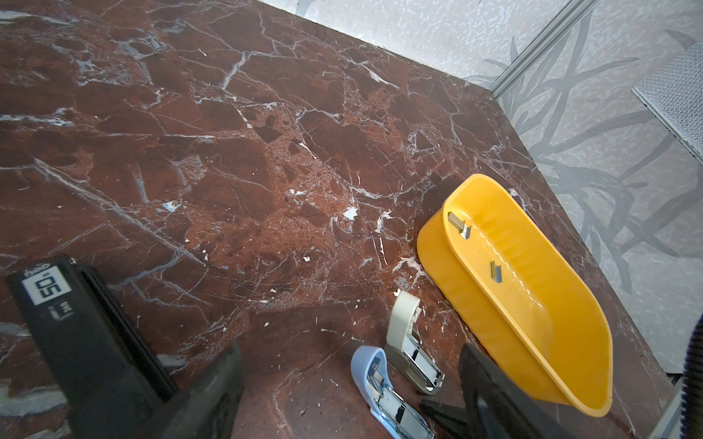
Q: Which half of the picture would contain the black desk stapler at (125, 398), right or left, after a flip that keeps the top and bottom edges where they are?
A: right
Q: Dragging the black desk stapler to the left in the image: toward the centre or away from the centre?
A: away from the centre
